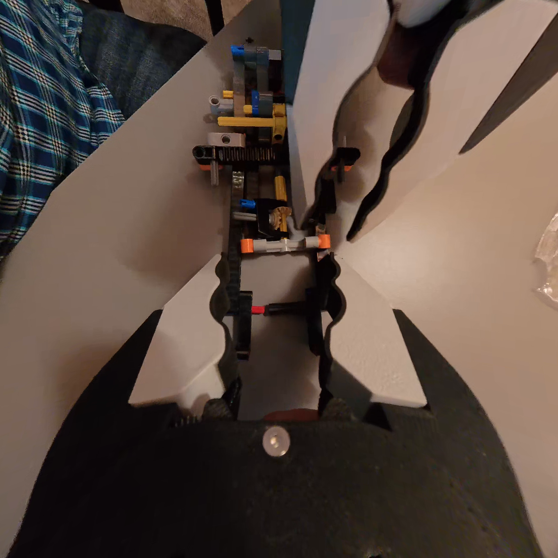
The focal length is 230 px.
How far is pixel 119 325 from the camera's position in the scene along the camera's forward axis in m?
0.147

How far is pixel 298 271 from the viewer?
15.6 centimetres

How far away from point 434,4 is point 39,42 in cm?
22.8

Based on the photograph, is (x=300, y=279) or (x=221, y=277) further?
(x=300, y=279)

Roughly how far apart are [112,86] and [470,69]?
26.7 cm

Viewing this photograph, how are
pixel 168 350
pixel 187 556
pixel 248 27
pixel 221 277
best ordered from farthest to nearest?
pixel 248 27 > pixel 221 277 > pixel 168 350 > pixel 187 556

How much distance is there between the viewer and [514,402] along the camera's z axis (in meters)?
0.151

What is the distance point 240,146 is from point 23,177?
0.129 metres

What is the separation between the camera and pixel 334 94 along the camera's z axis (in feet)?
0.292

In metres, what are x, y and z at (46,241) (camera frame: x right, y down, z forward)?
(-0.150, -0.024, 0.151)

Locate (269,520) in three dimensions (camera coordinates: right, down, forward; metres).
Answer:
(-0.002, 0.041, 0.040)

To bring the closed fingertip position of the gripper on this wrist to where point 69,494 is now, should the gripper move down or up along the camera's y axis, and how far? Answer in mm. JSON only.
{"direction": "down", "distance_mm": 56}

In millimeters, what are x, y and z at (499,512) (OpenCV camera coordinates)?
(41, 43, 43)

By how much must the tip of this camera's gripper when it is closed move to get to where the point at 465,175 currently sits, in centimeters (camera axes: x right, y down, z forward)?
(13.4, -6.0, 1.6)

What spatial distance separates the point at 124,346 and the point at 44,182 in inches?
5.96

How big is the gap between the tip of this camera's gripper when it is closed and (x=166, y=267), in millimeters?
74

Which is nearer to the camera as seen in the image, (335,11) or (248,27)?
(335,11)

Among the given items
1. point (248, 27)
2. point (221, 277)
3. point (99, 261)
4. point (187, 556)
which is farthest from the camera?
point (248, 27)

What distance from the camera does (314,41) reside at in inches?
3.17

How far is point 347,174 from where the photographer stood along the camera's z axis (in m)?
0.165

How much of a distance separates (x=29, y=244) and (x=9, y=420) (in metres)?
0.106

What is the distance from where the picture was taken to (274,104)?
144 millimetres

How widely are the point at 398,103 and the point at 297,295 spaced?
161 millimetres

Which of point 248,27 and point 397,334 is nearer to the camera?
point 397,334

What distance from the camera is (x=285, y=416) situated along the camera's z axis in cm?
14.5

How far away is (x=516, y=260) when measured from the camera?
0.533ft

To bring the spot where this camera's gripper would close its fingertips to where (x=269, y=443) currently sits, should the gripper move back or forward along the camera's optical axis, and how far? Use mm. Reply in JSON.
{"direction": "back", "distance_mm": 102}
